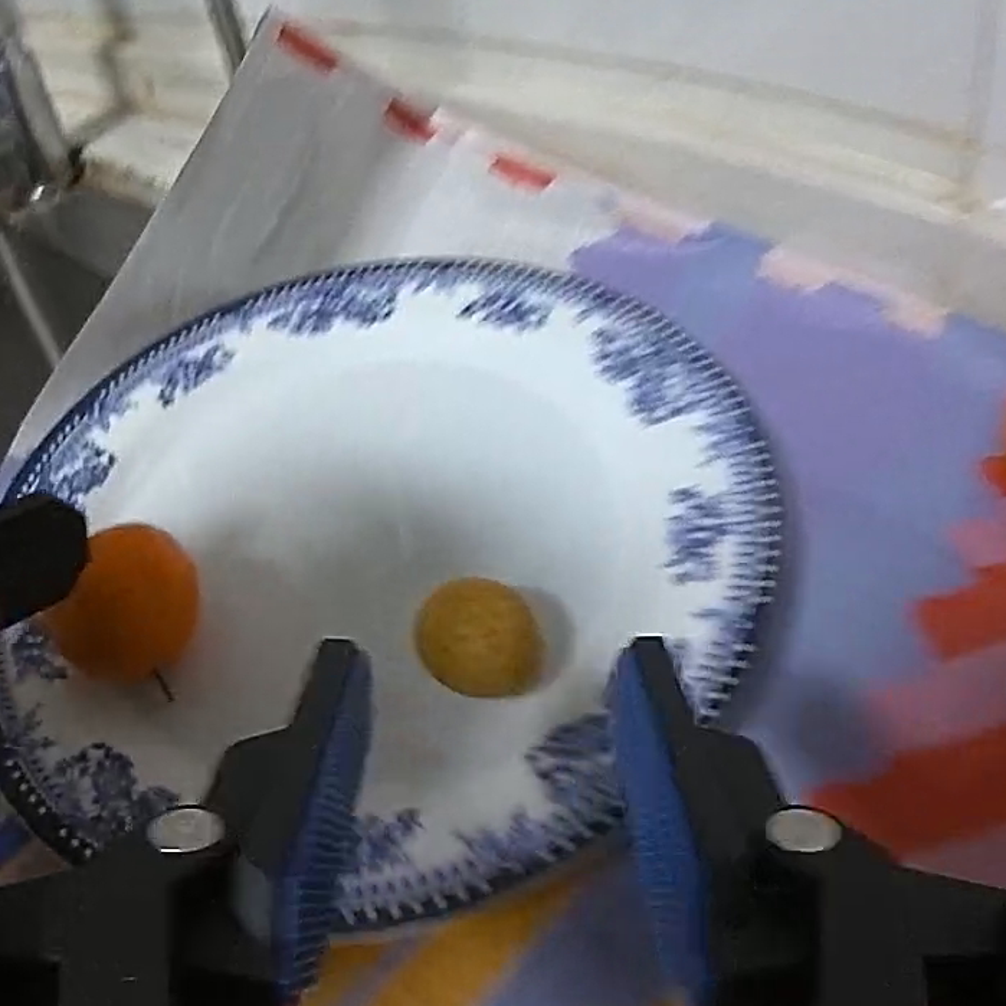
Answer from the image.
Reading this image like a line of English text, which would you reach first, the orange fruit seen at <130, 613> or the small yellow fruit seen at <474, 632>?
The orange fruit

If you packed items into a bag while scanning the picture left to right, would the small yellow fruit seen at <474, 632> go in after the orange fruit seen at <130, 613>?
Yes

